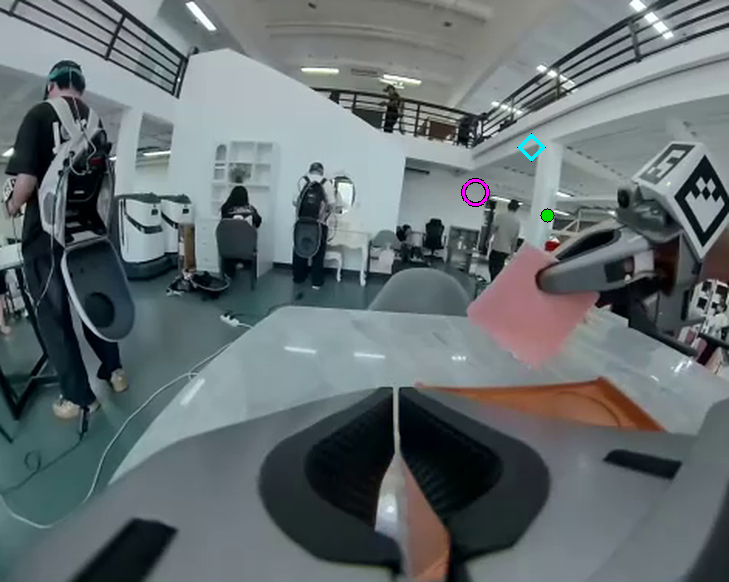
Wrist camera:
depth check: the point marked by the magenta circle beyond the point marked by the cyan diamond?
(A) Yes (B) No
(A)
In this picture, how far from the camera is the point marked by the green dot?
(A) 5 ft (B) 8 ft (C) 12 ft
(B)
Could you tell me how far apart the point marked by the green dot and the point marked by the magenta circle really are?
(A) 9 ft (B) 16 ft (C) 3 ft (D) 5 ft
(A)
